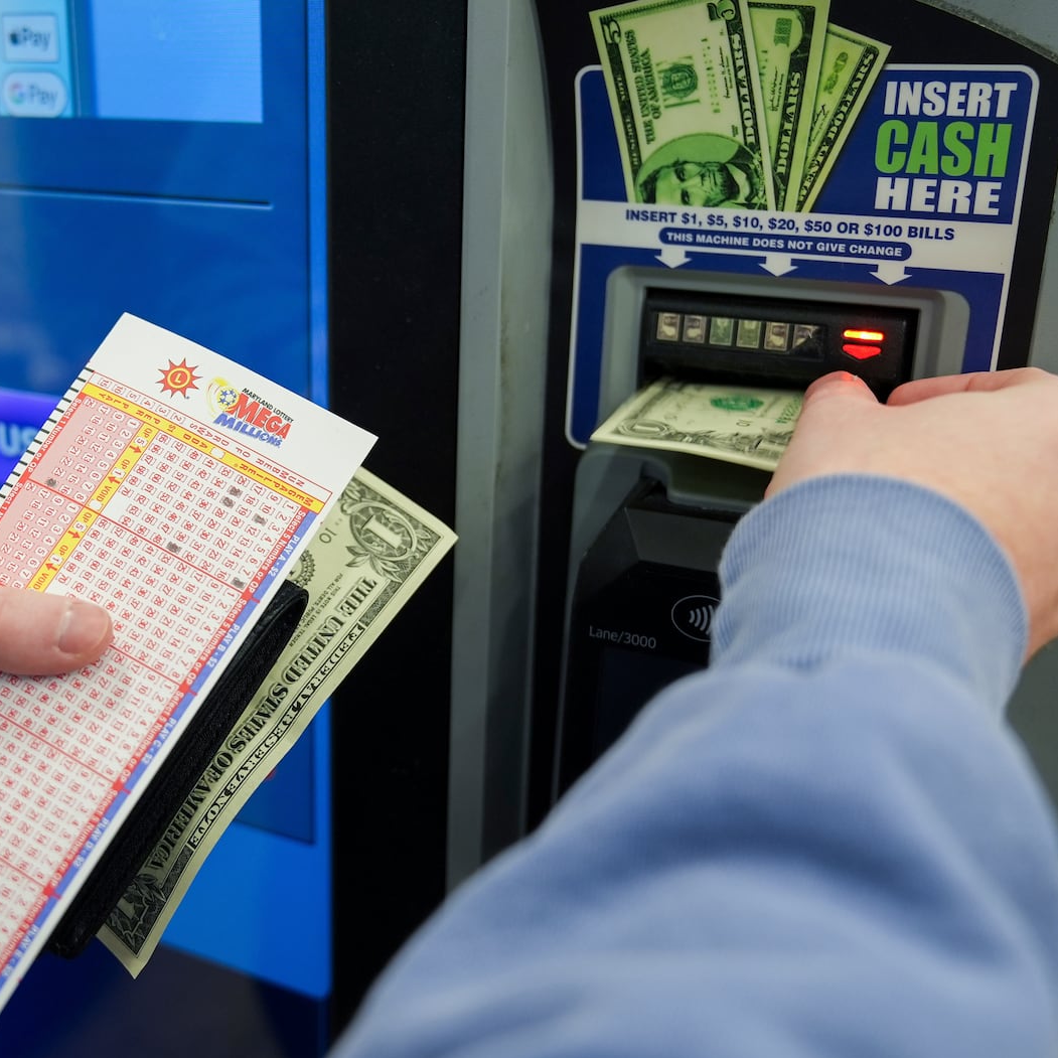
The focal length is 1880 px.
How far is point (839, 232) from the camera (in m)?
0.508
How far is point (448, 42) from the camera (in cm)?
53.1
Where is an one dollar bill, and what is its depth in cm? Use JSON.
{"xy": [292, 693], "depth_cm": 52.9}
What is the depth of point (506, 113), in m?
0.526
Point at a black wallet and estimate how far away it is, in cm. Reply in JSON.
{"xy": [179, 770], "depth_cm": 49.2}
